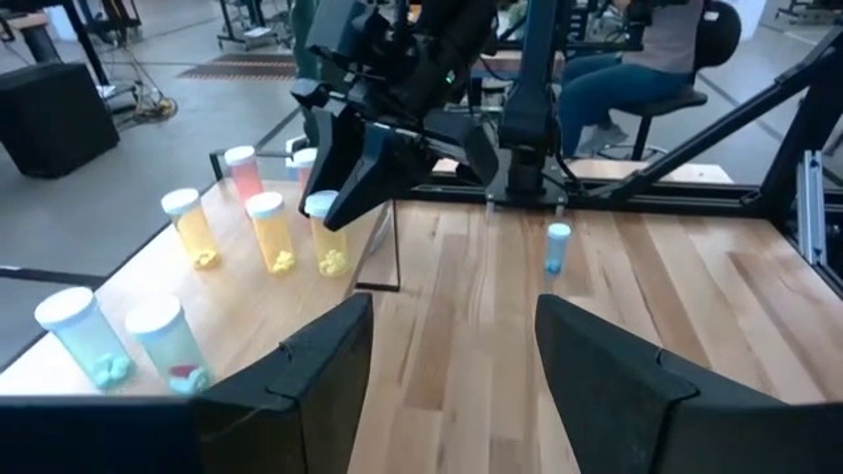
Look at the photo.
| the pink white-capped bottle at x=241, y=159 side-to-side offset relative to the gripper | 17.5 cm left |
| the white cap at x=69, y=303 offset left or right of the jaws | 20.3 cm left |
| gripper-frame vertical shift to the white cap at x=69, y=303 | 5.5 cm down |
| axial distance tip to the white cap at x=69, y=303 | 10.6 cm |
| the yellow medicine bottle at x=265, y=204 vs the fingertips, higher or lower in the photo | higher |
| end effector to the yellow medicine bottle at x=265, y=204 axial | 20.4 cm |
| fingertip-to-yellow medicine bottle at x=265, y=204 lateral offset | 12.7 cm left |
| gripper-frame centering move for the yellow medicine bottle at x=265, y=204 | 12.7 cm left, 2.6 cm down |
